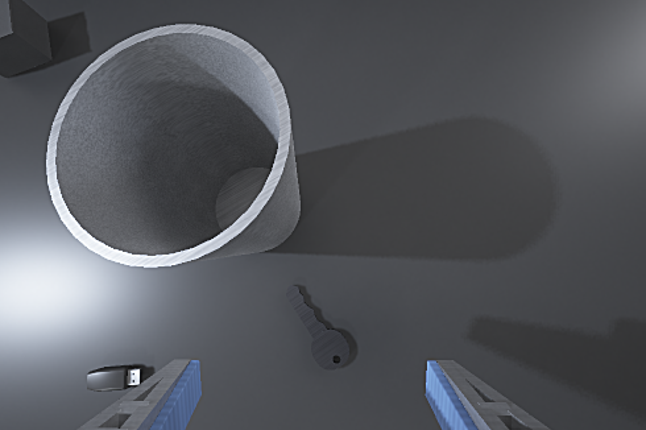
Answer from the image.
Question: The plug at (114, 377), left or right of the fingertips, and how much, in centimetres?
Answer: Left 10.4 centimetres

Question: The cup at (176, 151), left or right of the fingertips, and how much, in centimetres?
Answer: Left 6.1 centimetres

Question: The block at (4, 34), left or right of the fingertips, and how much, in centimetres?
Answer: Left 19.2 centimetres

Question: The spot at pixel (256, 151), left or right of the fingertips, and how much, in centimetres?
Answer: Left 2.9 centimetres

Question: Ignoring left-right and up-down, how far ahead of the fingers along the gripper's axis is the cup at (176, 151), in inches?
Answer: 2.6 inches

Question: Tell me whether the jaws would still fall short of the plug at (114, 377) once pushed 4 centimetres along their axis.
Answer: Yes

